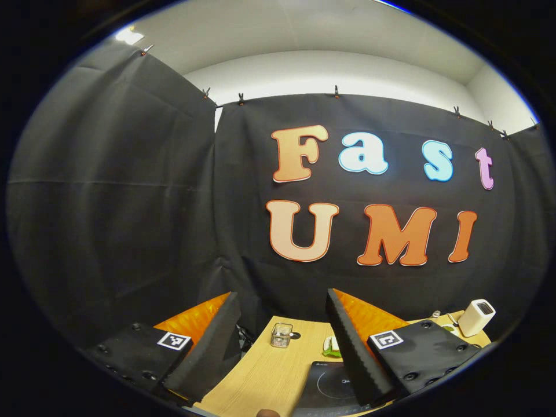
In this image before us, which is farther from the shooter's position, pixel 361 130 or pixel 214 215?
pixel 214 215

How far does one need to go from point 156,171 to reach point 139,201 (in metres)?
0.142

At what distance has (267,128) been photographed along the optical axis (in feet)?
2.810

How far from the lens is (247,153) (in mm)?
896

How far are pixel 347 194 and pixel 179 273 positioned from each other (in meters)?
0.802

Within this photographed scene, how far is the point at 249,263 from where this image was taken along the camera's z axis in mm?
903

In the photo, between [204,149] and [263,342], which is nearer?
[263,342]

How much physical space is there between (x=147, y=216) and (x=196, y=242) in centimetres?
30.4

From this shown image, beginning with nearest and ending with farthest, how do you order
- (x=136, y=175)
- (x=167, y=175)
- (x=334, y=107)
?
(x=136, y=175) → (x=167, y=175) → (x=334, y=107)

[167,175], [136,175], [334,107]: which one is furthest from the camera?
[334,107]

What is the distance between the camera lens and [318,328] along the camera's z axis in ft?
2.260

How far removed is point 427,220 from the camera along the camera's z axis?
0.630 meters

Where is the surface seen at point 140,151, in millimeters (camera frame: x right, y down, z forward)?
(-460, -217, 466)

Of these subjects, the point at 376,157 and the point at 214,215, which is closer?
the point at 376,157

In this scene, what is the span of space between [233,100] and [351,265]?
124.8cm

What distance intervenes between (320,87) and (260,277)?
123.1 cm

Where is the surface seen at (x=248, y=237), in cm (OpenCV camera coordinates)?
(-14.6, 16.5, 90.3)

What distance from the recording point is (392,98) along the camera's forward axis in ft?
2.239

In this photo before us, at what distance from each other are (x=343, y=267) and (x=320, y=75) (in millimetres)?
1208

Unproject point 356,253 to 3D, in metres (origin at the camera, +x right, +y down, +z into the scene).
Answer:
(0.346, 0.225, 0.744)

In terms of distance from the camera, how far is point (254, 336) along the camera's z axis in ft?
3.060

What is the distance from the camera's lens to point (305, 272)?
81.4 cm

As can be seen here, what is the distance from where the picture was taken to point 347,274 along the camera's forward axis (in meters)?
0.759
